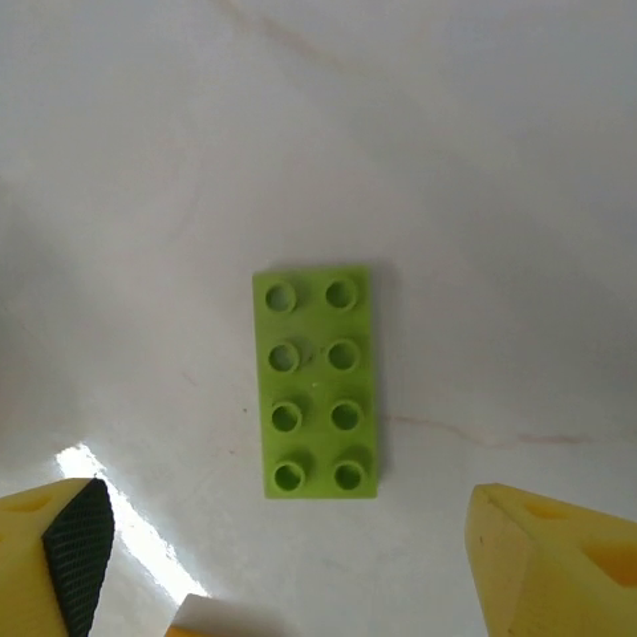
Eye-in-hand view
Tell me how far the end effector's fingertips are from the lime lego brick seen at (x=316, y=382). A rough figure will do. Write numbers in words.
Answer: Five centimetres.
